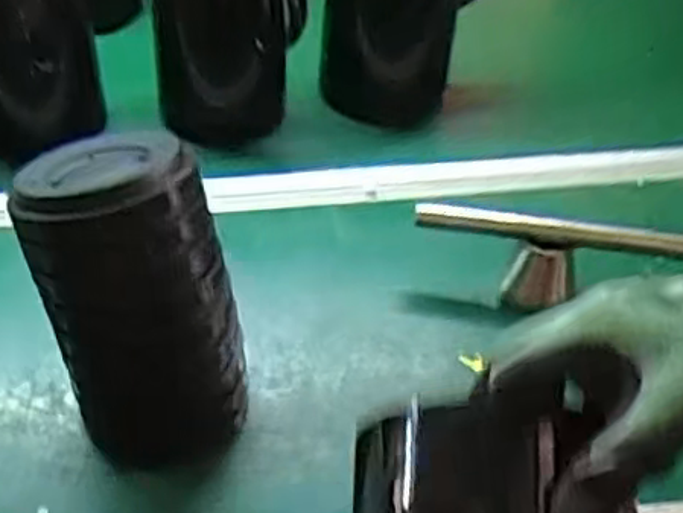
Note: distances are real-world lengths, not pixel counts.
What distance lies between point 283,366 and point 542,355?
317mm

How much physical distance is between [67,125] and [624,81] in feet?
2.61

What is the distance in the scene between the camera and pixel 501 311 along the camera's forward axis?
72.5 cm

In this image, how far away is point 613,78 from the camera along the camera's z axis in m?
1.33

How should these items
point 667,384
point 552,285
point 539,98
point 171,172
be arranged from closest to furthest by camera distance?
point 667,384, point 171,172, point 552,285, point 539,98

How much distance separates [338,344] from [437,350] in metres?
0.08

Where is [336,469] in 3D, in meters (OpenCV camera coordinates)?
(-0.003, 0.151, 0.621)

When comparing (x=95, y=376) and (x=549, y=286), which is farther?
(x=549, y=286)

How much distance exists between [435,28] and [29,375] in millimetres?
581

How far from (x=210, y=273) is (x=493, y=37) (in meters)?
0.83

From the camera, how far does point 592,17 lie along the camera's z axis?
1312mm

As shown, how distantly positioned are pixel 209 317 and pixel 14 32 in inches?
14.88

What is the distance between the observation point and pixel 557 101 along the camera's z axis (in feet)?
4.39

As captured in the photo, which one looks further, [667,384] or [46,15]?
[46,15]

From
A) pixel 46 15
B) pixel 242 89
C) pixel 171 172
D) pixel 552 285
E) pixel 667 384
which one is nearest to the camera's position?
pixel 667 384

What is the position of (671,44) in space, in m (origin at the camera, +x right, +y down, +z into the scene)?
(0.435, -0.278, 1.330)

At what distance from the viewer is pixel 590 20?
4.305ft

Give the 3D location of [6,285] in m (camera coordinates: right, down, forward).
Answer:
(-0.285, 0.023, 0.726)

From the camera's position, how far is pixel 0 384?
2.106 feet

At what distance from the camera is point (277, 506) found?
1.978 ft

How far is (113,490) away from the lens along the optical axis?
579 mm

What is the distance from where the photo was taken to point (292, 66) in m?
0.86

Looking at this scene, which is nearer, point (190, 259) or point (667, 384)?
point (667, 384)
